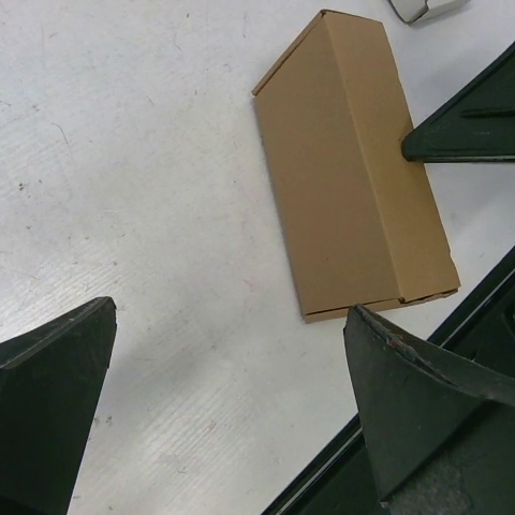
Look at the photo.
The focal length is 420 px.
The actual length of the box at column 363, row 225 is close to 0.180 m.
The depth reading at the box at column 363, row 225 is 0.242 m.
